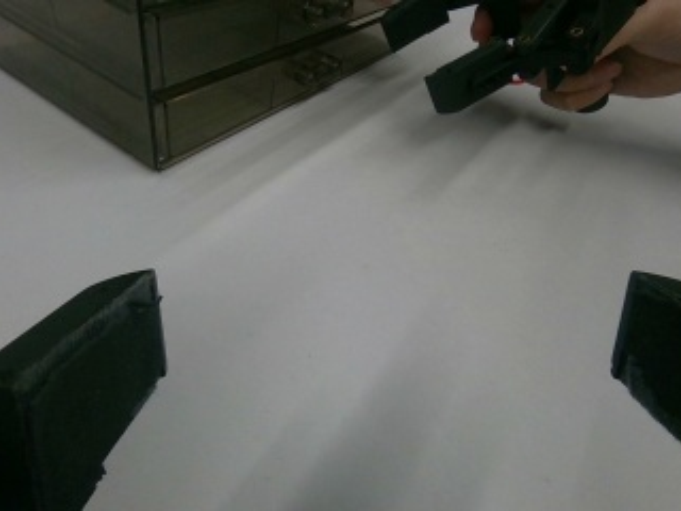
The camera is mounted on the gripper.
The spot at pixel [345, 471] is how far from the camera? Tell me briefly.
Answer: Depth: 143 millimetres.
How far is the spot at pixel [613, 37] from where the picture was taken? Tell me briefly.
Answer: 238 millimetres from the camera.
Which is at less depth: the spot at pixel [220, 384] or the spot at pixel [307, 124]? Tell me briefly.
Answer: That's the spot at pixel [220, 384].
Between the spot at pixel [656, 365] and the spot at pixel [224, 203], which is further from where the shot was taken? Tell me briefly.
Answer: It's the spot at pixel [224, 203].
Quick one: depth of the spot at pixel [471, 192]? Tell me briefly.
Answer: The spot at pixel [471, 192] sits about 256 millimetres away.
